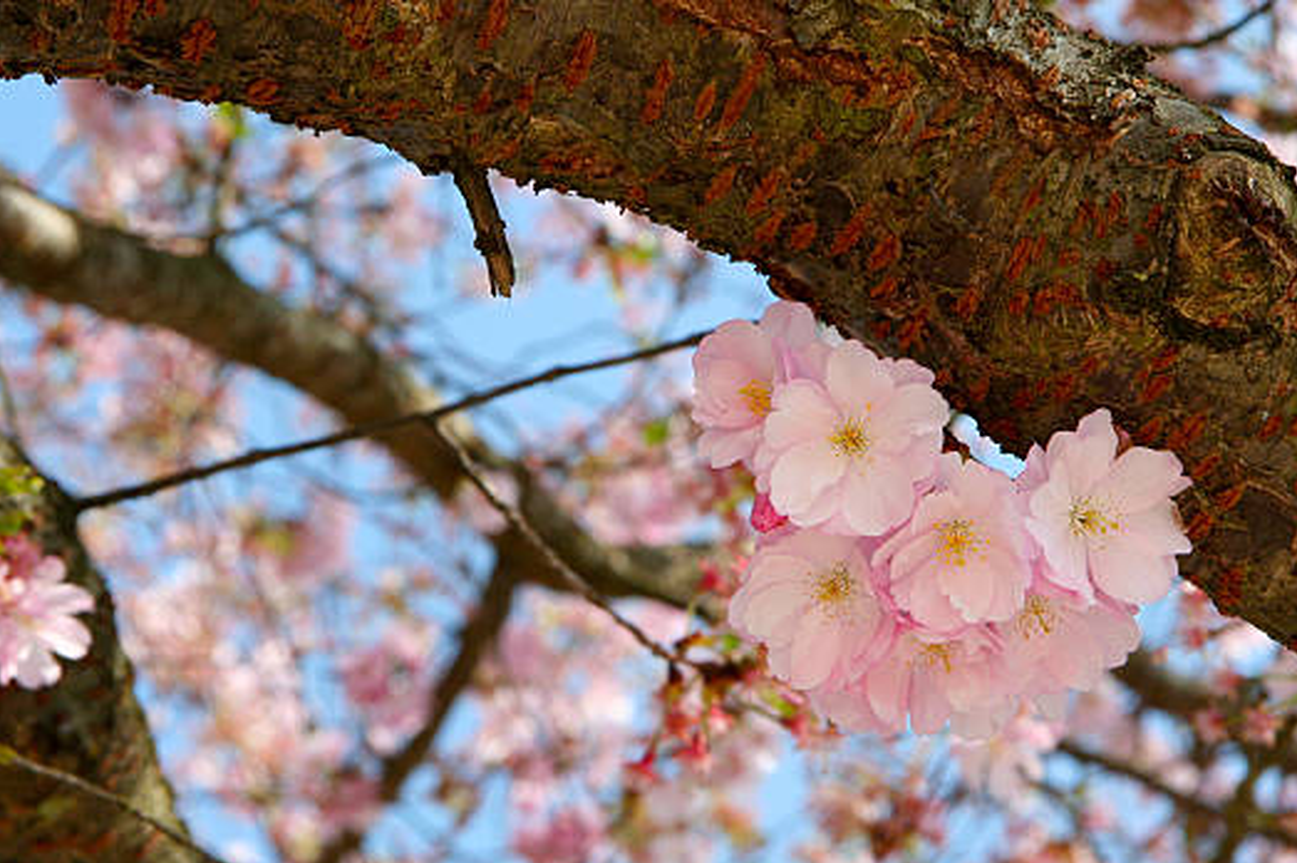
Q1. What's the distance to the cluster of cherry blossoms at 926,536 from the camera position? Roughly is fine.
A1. Around 40 centimetres.

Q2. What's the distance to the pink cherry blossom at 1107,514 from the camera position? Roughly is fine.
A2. Around 41 centimetres.

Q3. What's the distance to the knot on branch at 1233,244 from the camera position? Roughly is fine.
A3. Around 41 centimetres.

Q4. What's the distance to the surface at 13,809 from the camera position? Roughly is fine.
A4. Around 59 centimetres.

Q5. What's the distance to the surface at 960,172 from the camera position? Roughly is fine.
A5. Around 42 centimetres.

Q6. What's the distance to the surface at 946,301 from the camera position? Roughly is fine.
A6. Around 42 centimetres.

